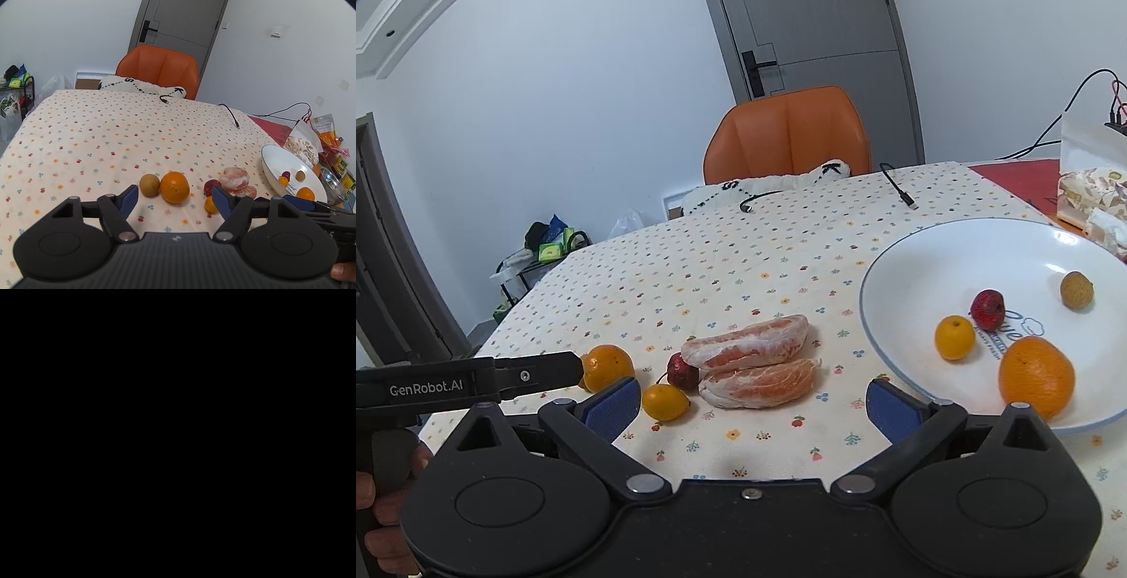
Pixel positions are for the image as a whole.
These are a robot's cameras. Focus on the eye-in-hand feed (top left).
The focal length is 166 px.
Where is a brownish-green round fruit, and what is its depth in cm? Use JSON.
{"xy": [149, 185], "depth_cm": 19.6}
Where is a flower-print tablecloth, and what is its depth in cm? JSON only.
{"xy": [111, 133], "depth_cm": 29.2}
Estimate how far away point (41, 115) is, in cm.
26.8
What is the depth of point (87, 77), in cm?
134.5
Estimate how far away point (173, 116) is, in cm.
42.5
